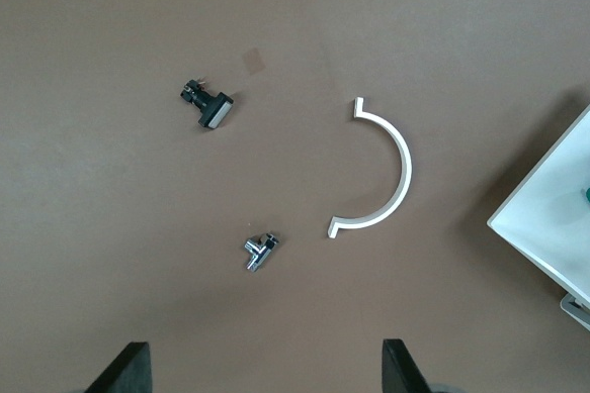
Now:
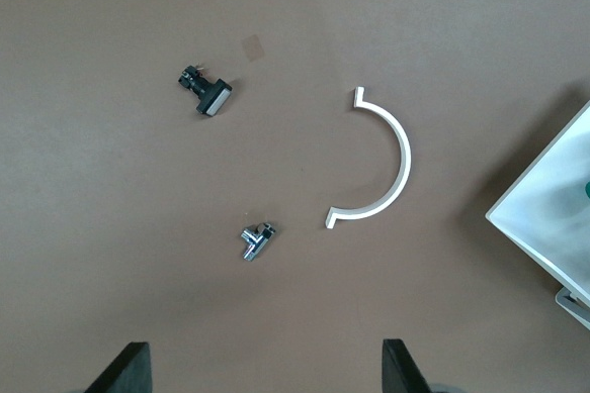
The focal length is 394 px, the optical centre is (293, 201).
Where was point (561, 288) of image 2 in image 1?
[565, 294]
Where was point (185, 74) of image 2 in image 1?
[187, 88]
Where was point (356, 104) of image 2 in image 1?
[356, 114]
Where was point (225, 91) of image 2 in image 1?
[226, 104]
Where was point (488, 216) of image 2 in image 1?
[489, 223]
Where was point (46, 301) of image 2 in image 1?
[51, 314]
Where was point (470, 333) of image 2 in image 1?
[475, 341]
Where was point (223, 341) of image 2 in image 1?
[227, 352]
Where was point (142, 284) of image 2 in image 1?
[146, 296]
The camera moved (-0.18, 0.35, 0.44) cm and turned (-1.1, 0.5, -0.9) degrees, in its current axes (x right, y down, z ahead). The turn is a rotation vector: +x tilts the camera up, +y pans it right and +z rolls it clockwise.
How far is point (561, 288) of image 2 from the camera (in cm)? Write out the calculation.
Same point in image 1: (565, 294)
Lens distortion: small
Without the rotation = (565, 294) rotated by (1.1, -0.5, 0.9) degrees = (557, 290)
Disparity in x = 557 - 561 = -4 px, too small to triangulate
Depth ≈ 58.4 cm
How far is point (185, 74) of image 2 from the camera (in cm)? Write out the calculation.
Same point in image 1: (187, 88)
Lens distortion: small
Without the rotation = (187, 88) rotated by (1.1, -0.5, 0.9) degrees = (185, 78)
Disparity in y = 78 - 74 = 4 px, too small to triangulate
Depth ≈ 50.6 cm
